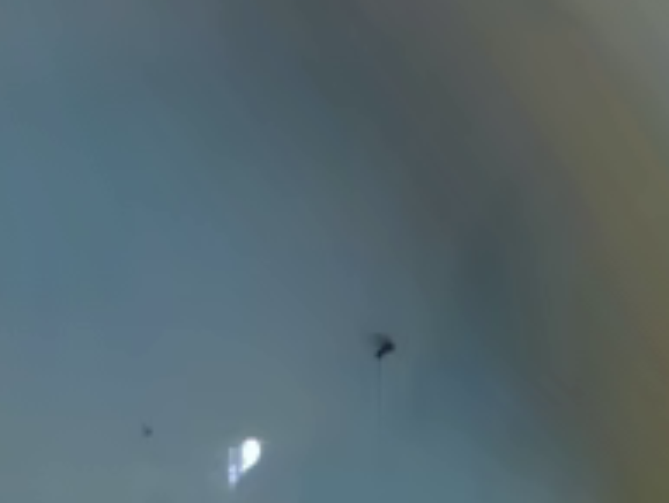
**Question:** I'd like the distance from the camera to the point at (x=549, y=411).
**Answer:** 8.2 cm

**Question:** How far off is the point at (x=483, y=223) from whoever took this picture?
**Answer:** 7.7 cm

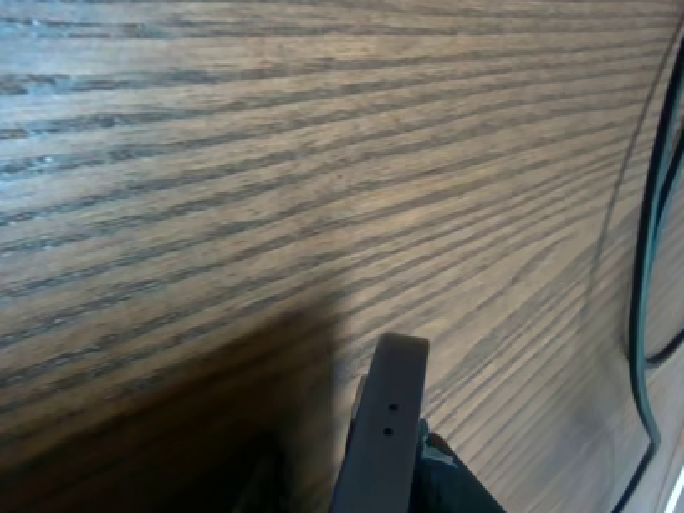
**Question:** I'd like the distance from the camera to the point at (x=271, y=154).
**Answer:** 7.8 cm

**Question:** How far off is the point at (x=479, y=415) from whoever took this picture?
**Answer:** 15.4 cm

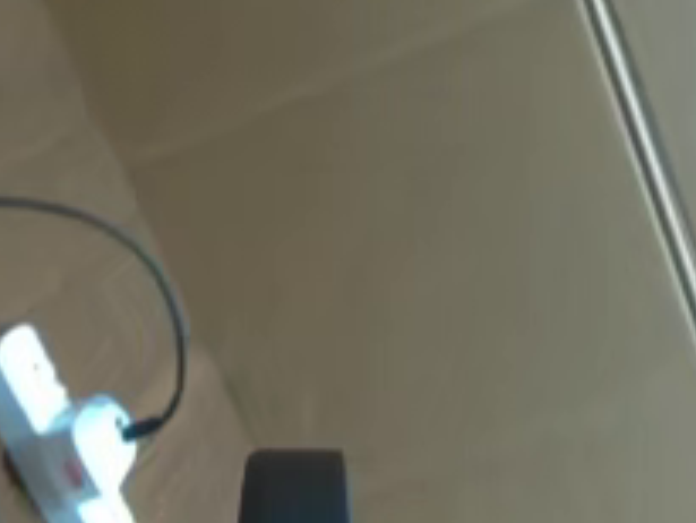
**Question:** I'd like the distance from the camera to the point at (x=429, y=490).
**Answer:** 106.7 cm

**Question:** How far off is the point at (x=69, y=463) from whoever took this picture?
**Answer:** 62.4 cm

